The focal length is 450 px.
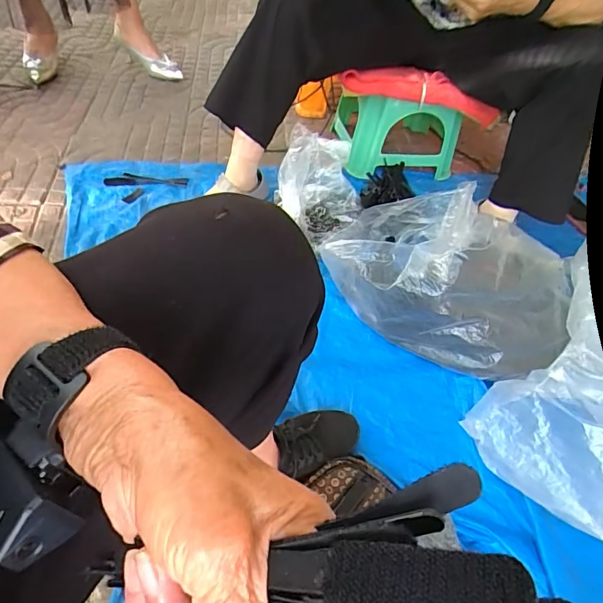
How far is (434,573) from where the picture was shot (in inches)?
4.74

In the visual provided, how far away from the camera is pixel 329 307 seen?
0.821m

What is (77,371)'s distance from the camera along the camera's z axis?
0.632 ft

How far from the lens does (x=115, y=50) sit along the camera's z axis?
4.014ft

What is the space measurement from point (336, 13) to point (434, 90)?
23.9cm

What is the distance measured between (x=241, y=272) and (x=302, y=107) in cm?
98.7

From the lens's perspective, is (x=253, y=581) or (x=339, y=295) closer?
(x=253, y=581)

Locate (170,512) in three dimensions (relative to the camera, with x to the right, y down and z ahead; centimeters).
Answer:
(-4.2, 6.8, 14.5)

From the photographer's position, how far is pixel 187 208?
30.3 centimetres

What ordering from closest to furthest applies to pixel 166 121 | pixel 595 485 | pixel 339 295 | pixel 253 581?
pixel 253 581
pixel 595 485
pixel 339 295
pixel 166 121

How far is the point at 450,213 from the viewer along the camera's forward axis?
2.451 feet

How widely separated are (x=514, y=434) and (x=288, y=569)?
1.905ft

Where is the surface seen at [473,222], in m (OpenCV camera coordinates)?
(0.271, -0.126, 0.710)

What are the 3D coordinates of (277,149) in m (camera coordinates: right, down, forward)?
(-0.059, -0.365, 1.079)

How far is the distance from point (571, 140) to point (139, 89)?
1.006 m

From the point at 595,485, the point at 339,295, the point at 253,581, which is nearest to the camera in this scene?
the point at 253,581

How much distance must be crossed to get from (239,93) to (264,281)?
2.190ft

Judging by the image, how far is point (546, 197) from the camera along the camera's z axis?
0.817 metres

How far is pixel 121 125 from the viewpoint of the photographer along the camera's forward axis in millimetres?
1092

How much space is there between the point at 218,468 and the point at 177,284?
0.145m

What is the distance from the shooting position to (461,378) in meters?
0.757

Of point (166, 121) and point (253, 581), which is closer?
point (253, 581)

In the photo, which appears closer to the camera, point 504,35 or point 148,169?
point 504,35
